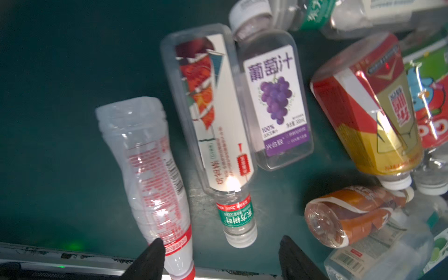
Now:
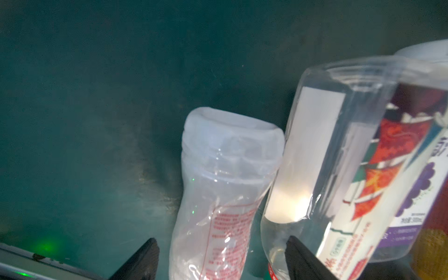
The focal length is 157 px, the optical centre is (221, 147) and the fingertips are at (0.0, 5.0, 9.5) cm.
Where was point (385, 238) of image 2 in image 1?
[281, 143]
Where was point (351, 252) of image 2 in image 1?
[224, 151]
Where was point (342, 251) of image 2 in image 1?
[217, 153]
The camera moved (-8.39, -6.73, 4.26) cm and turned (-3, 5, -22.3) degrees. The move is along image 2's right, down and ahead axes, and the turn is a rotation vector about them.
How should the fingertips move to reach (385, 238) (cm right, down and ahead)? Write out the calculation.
Same point in image 1: (281, 143)
Lens distortion: small
Without the rotation = (281, 143) rotated by (3, -5, 22.3) degrees = (265, 155)
Shift in x = 265 − 385 = -120 px
Pixels from centre = 265 − 221 = 44 px
Depth = (focal length × move right − pixels from centre × move ahead) ÷ shift = (157 × (-8.39) − 44 × 4.26) ÷ (-120) = (-1317.23 − 187.44) ÷ (-120) = -1504.67 ÷ (-120) = 12.5 cm
Right of the camera ≈ 13.2 cm
Down from the camera ≈ 6.7 cm
Offset = (right, down, depth) − fingertips = (13.2, 6.7, 12.5) − (0.0, 5.0, 9.5) = (13.2, 1.7, 3.0) cm
Between the fingers? no
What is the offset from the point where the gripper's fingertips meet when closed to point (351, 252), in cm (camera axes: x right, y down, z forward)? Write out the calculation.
Same point in image 1: (224, 151)
Lens distortion: small
Without the rotation = (224, 151) rotated by (3, -5, 22.3) degrees = (210, 141)
Shift in x = 210 − 351 = -141 px
Pixels from centre = 210 − 221 = -11 px
Depth = (focal length × move right − pixels from centre × move ahead) ÷ shift = (157 × (-8.39) − (-11) × 4.26) ÷ (-141) = (-1317.23 − (-46.86)) ÷ (-141) = -1270.37 ÷ (-141) = 9.0 cm
Right of the camera ≈ 7.5 cm
Down from the camera ≈ 5.6 cm
Offset = (right, down, depth) − fingertips = (7.5, 5.6, 9.0) − (0.0, 5.0, 9.5) = (7.5, 0.6, -0.5) cm
Between the fingers? no
